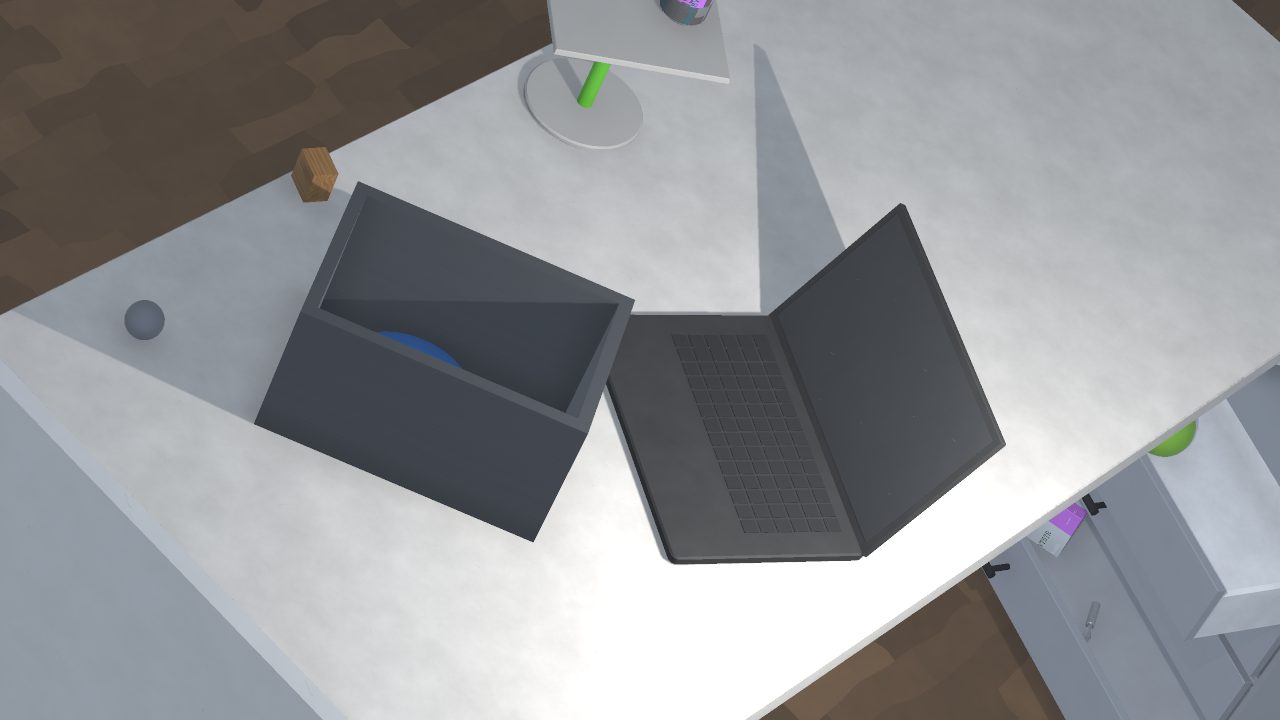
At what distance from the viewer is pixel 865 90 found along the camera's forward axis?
479.2 cm

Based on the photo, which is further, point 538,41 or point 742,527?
point 538,41

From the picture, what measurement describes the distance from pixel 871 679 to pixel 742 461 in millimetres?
955

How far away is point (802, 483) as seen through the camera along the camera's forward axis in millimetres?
4323

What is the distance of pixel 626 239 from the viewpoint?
4496 millimetres

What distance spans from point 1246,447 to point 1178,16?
0.527m

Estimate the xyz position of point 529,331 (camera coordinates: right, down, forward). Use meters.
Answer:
(-0.111, -0.029, 4.232)

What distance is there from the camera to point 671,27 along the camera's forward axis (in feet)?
14.699

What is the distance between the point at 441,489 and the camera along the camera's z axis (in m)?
4.143

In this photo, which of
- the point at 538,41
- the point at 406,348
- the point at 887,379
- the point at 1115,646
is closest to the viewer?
the point at 406,348

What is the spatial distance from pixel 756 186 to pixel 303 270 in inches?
22.74

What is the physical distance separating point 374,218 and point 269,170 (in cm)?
128.9

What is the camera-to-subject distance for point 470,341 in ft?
13.977

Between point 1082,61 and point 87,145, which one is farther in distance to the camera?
point 87,145

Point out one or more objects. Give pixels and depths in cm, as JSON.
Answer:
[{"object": "laptop", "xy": [805, 412], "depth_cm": 439.5}, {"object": "block", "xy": [314, 174], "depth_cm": 434.2}]

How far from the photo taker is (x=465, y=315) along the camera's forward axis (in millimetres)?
4238

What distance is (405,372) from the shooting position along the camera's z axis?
4.047m

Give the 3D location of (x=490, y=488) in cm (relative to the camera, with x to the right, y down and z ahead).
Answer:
(-14.7, 12.6, 412.6)
